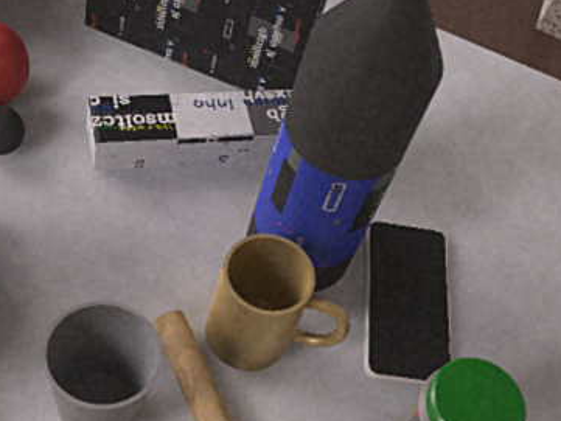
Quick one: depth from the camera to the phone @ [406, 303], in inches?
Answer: 32
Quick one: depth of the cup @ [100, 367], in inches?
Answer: 29
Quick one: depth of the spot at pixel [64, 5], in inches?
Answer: 36
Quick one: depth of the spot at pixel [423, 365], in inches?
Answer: 31
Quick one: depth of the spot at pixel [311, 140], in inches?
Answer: 26
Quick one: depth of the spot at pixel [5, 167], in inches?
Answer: 32
